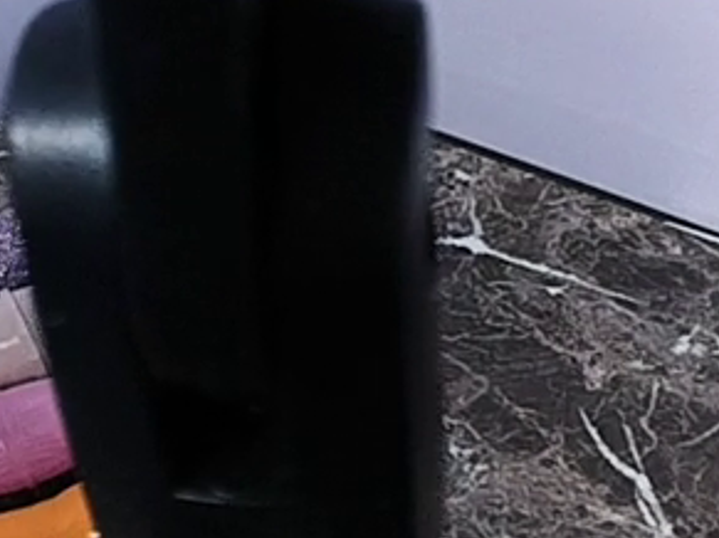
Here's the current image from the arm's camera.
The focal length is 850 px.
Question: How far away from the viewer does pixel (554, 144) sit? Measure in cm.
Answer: roughly 56.0 centimeters

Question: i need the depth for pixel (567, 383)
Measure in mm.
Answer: roughly 411 millimeters

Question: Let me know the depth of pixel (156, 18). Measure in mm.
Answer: roughly 34 millimeters

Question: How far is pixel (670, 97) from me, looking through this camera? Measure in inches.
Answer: roughly 19.4 inches

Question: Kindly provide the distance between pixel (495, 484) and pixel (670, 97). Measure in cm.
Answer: roughly 26.9 centimeters

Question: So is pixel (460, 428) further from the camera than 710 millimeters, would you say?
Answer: no

